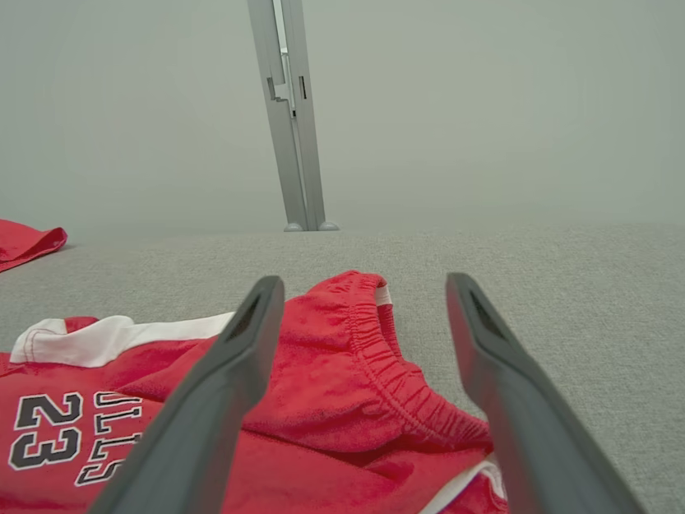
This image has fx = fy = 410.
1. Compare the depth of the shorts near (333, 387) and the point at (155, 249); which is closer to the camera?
the shorts near (333, 387)
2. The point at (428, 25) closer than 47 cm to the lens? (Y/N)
N
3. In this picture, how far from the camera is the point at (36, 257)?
46.8 cm
